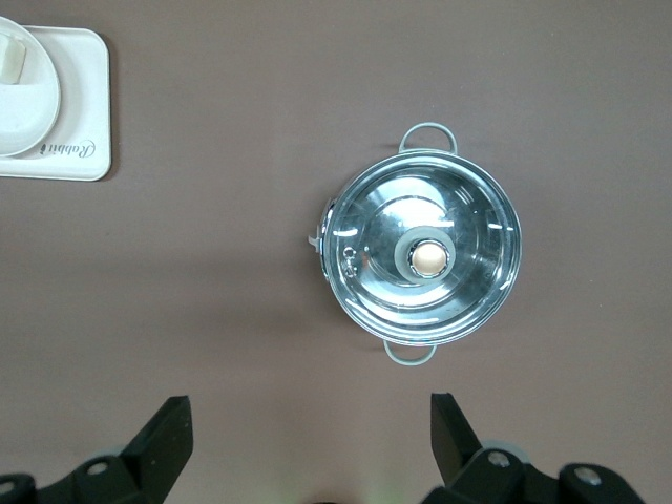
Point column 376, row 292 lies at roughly 57.1cm from the camera.
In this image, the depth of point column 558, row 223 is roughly 61.9cm.
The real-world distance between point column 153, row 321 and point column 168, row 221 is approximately 16.9cm.
